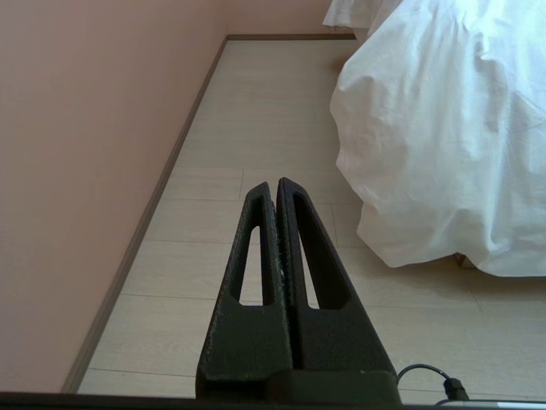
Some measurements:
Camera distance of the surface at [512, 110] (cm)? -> 64.6 centimetres
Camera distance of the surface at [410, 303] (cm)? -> 90.3 centimetres
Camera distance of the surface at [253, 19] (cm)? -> 271.7 centimetres
